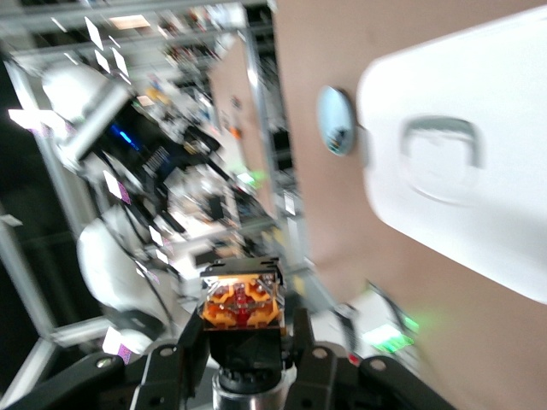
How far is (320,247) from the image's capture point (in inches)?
55.04

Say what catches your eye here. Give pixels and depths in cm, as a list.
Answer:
- orange switch [242,303]: 13.3 cm

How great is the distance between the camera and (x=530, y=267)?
0.29 metres

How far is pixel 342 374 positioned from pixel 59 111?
0.42m

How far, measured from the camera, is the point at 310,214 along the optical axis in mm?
1413

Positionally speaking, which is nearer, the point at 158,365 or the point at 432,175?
the point at 158,365

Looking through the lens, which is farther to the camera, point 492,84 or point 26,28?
point 26,28

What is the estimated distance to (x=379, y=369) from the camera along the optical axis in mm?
105

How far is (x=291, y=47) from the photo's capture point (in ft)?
3.79

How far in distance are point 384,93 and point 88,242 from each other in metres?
0.59

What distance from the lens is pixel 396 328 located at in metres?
0.84

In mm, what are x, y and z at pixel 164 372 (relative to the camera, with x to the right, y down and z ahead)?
(-36, 54, 106)

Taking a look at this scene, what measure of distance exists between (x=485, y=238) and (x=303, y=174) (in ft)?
3.50

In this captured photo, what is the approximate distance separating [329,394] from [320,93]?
1.02 meters

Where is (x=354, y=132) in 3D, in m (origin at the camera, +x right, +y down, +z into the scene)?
(0.205, -0.192, 0.862)

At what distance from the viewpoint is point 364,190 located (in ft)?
2.91

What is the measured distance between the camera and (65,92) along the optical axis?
1.223 feet

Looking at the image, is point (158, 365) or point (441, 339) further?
point (441, 339)
